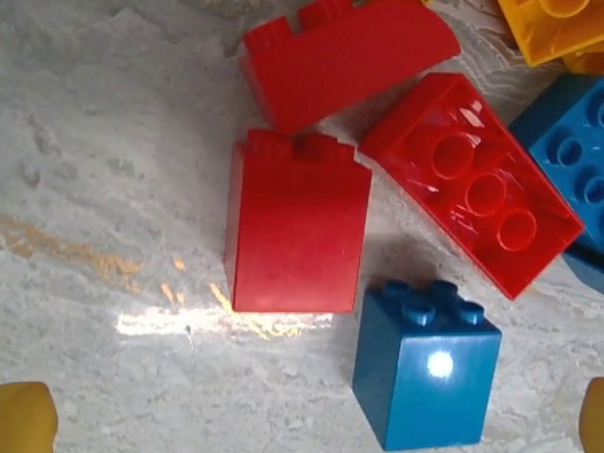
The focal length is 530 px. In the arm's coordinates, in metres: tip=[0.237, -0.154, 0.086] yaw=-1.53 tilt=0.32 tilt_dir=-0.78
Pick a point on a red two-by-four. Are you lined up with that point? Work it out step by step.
Red two-by-four: pixel (473, 181)
Where the gripper would land: (275, 313)
Error right in the picture ~ 0.057 m
Error up in the picture ~ 0.030 m
Picture right, in the arm's axes = (cos(yaw), sin(yaw)) = (cos(-1.53), sin(-1.53)) = (0.041, -0.999)
Picture up, in the arm's axes = (-sin(yaw), cos(yaw)) = (0.999, 0.041)
Move = error right * picture right + error up * picture up = 0.057 * (0.041, -0.999) + 0.030 * (0.999, 0.041) = (0.032, -0.056) m
New position = tip + move = (0.237, -0.154) + (0.032, -0.056) = (0.269, -0.210) m
Distance to move = sqrt(0.032**2 + (-0.056)**2) = 0.064 m
Lined up (within 0.02 m)? 0.064 >= 0.02, so no
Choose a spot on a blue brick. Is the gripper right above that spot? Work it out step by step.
Blue brick: pixel (427, 362)
Where the gripper would land: (275, 313)
Error right in the picture ~ 0.043 m
Error up in the picture ~ -0.020 m
Picture right, in the arm's axes = (cos(yaw), sin(yaw)) = (cos(-1.53), sin(-1.53)) = (0.041, -0.999)
Picture up, in the arm's axes = (-sin(yaw), cos(yaw)) = (0.999, 0.041)
Move = error right * picture right + error up * picture up = 0.043 * (0.041, -0.999) + (-0.020) * (0.999, 0.041) = (-0.018, -0.044) m
New position = tip + move = (0.237, -0.154) + (-0.018, -0.044) = (0.219, -0.198) m
Distance to move = sqrt((-0.018)**2 + (-0.044)**2) = 0.048 m
Lined up (within 0.02 m)? 0.048 >= 0.02, so no
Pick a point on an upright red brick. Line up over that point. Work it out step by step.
Upright red brick: pixel (297, 223)
Where the gripper would land: (275, 313)
Error right in the picture ~ 0.006 m
Error up in the picture ~ 0.024 m
Picture right, in the arm's axes = (cos(yaw), sin(yaw)) = (cos(-1.53), sin(-1.53)) = (0.041, -0.999)
Picture up, in the arm's axes = (-sin(yaw), cos(yaw)) = (0.999, 0.041)
Move = error right * picture right + error up * picture up = 0.006 * (0.041, -0.999) + 0.024 * (0.999, 0.041) = (0.024, -0.005) m
New position = tip + move = (0.237, -0.154) + (0.024, -0.005) = (0.261, -0.159) m
Distance to move = sqrt(0.024**2 + (-0.005)**2) = 0.025 m
Lined up before moving (within 0.02 m)? 0.025 >= 0.02, so no
